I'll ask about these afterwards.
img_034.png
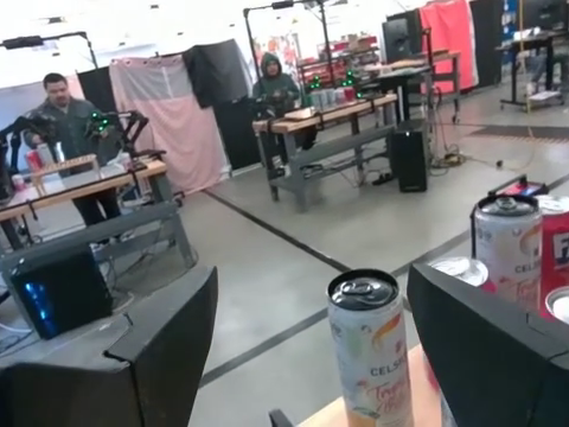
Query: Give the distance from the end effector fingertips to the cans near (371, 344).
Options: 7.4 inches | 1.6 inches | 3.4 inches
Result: 7.4 inches
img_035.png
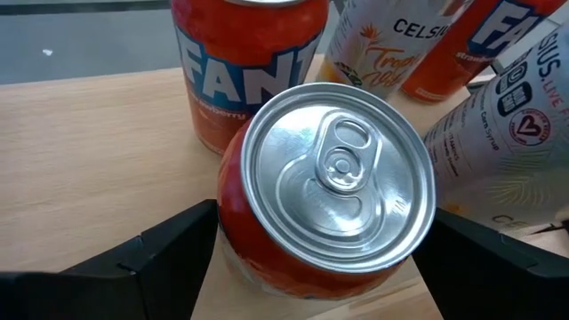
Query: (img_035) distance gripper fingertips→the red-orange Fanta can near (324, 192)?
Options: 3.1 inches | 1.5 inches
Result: 1.5 inches
